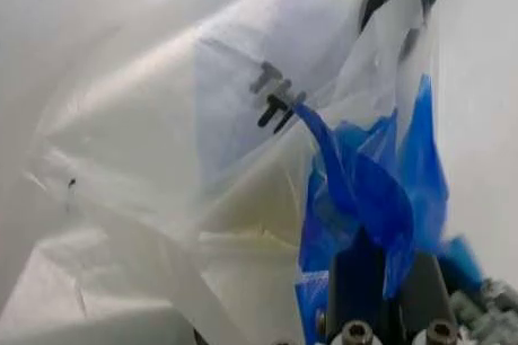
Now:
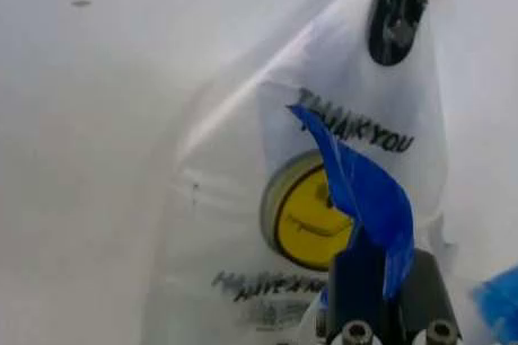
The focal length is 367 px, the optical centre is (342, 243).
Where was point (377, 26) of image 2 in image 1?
[374, 5]
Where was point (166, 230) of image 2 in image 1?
[9, 248]
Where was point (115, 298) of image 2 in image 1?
out of view
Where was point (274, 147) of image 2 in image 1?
[215, 141]
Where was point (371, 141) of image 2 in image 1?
hidden
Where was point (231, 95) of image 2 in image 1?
[152, 46]
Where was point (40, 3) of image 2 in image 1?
out of view
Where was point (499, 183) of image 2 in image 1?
[477, 248]
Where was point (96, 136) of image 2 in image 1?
out of view
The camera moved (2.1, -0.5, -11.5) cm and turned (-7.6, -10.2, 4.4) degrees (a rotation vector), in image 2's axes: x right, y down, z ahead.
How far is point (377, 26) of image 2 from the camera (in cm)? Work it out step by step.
Same point in image 1: (374, 5)
Lens distortion: small, but non-square pixels can throw off triangulation
Estimated depth ~ 33.9 cm
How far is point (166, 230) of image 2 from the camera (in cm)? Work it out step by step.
Same point in image 1: (9, 248)
Lens distortion: small
Corrected for the turn = (9, 248) rotated by (7.6, 10.2, -4.4) degrees = (111, 222)
Shift in x = 111 - 166 = -55 px
Pixels from centre = 111 - 342 = -231 px
Depth = (focal length * move right - pixels from centre * move ahead) / shift = (367 * 2.1 - (-231) * (-11.5)) / (-55) = (770.7 - 2656.5) / (-55) = -1885.8 / (-55) = 34.3 cm
